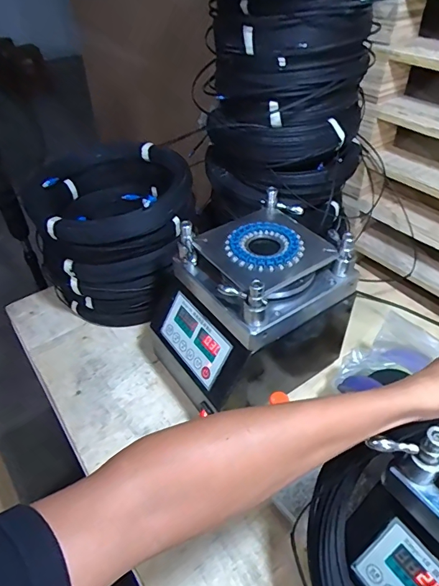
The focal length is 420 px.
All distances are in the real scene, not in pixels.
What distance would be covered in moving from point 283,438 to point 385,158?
0.856m

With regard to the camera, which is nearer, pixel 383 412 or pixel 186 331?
pixel 383 412

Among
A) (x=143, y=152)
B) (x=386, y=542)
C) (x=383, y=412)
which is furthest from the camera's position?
(x=143, y=152)

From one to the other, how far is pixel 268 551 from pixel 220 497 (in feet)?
1.209

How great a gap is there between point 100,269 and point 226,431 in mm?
554

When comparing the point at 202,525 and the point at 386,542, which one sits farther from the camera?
the point at 386,542

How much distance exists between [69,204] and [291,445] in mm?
813

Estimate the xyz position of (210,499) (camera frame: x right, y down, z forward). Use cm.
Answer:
(-0.6, 14.2, 28.8)

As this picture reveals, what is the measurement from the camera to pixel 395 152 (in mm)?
1037

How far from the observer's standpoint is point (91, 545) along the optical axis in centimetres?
24.2

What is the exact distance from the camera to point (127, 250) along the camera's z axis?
760 millimetres

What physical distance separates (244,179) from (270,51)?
0.819 feet

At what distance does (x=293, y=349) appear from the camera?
77.6cm

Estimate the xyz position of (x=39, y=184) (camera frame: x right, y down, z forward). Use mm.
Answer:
(-356, -214, 828)

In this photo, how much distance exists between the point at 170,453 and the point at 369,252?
3.375 ft

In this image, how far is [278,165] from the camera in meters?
0.863

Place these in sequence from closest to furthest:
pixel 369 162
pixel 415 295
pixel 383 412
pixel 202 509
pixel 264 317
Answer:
pixel 202 509
pixel 383 412
pixel 264 317
pixel 369 162
pixel 415 295

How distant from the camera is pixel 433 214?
1.036 meters

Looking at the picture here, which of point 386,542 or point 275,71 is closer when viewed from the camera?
point 386,542

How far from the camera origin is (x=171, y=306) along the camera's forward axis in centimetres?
70.9

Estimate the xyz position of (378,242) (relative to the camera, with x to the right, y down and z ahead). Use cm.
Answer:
(44.2, -14.0, 116.0)

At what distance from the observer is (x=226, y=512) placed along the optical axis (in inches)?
11.78

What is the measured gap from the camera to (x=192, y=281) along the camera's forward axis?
67.3cm
